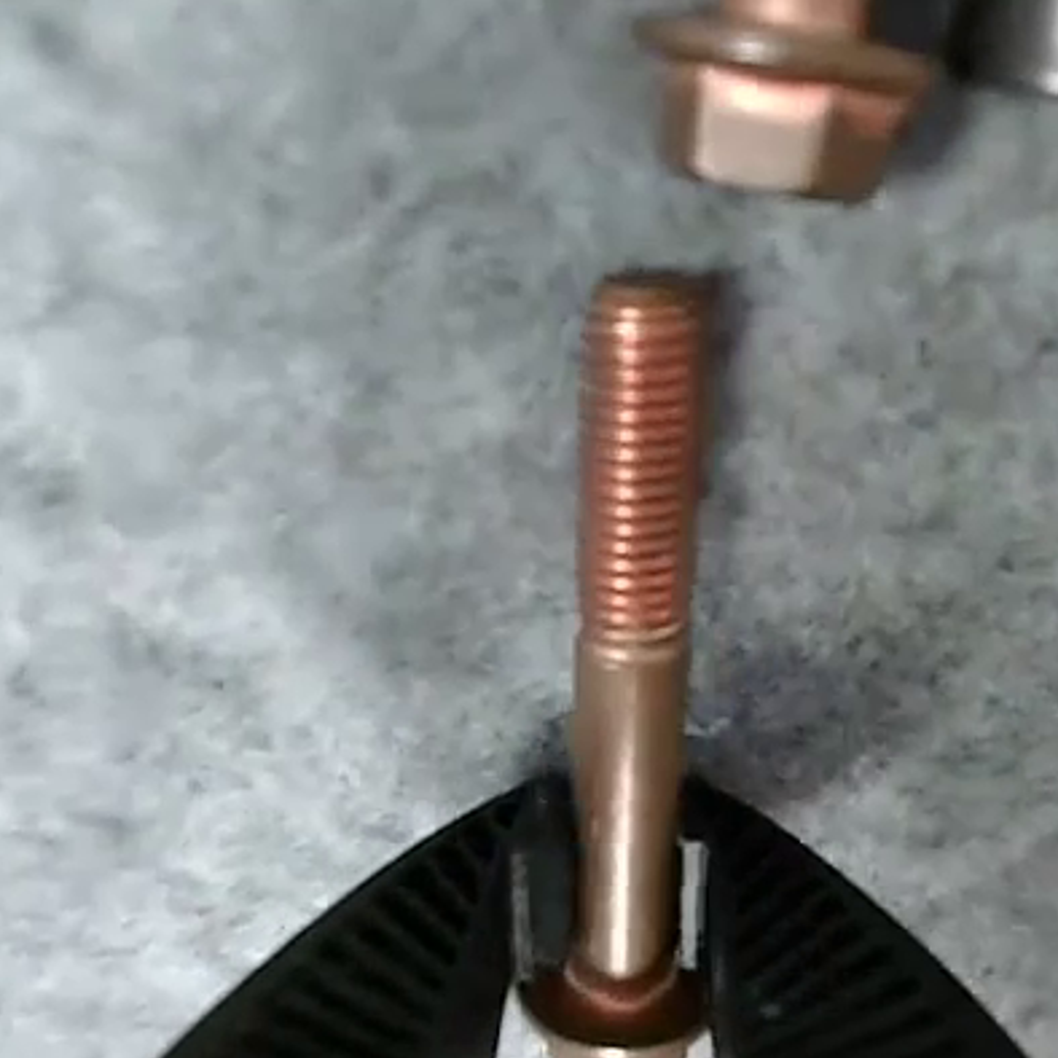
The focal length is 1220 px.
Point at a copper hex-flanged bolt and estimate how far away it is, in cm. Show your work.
Location: (788, 103)
Endpoints: (664, 92), (925, 92)
Span in the image = 925 - 664 = 261 px
True span ≈ 1.8 cm
Distance from the camera = focal length × true span / span in the image = 1220 × 1.8 / 261 = 8.4 cm
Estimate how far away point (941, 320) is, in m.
0.099
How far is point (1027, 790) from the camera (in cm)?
12.2
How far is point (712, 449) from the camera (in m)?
0.104
